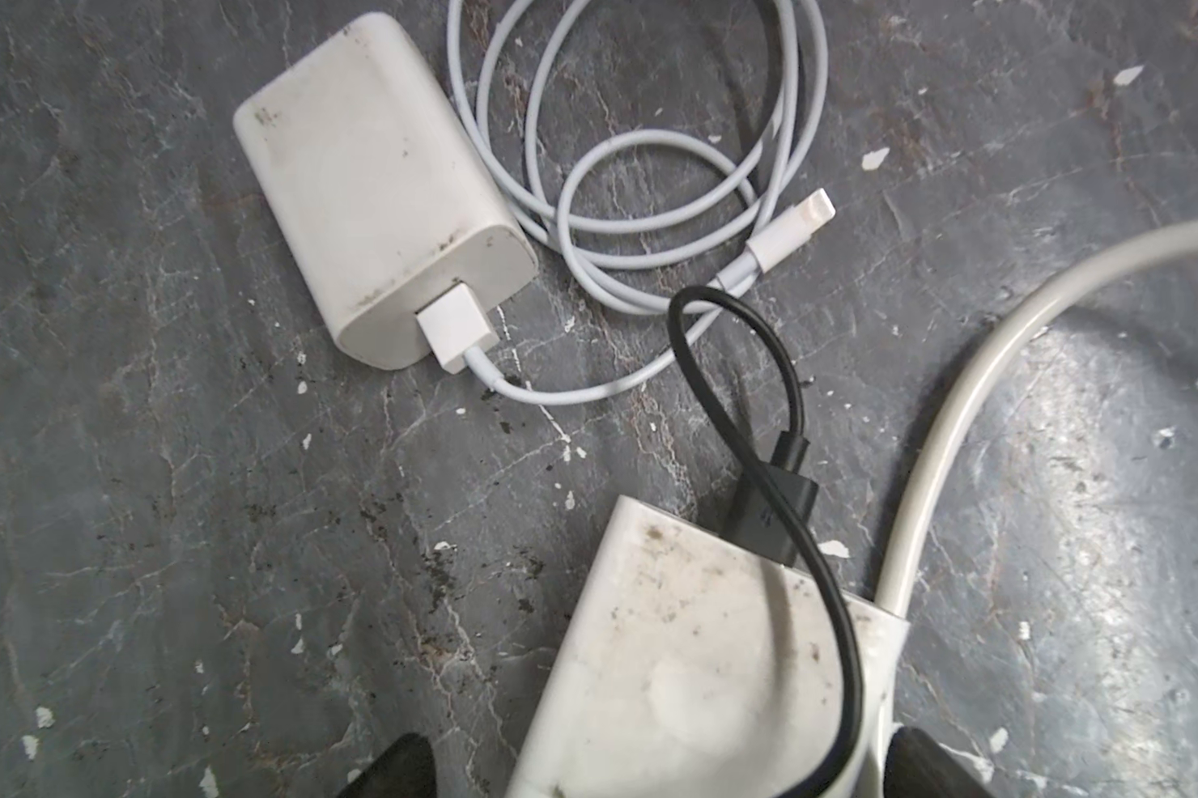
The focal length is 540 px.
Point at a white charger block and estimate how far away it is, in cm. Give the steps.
Pixel: (378, 187)
Edges: (300, 61), (435, 299)
Span in the image = sqrt((435 - 300)^2 + (299 - 61)^2) = 274 px
Real span: about 6.0 cm
Depth = focal length * real span / span in the image = 540 * 6.0 / 274 = 11.8 cm
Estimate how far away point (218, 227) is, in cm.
15.0
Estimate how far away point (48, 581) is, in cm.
14.4
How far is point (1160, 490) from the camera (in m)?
0.111
